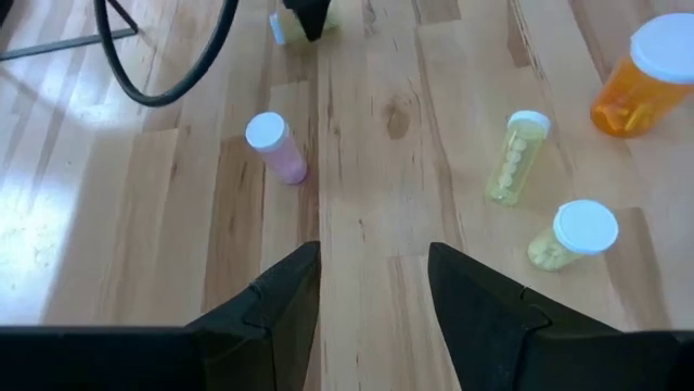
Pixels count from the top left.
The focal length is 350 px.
Q1. How much is the width of the small pink bottle at (268,134) in mm? Digits only.
A1. 24

Q2. how far away is the orange bottle at (648,85) from the camera in this shot
(Unit: mm) Digits only.
A2. 198

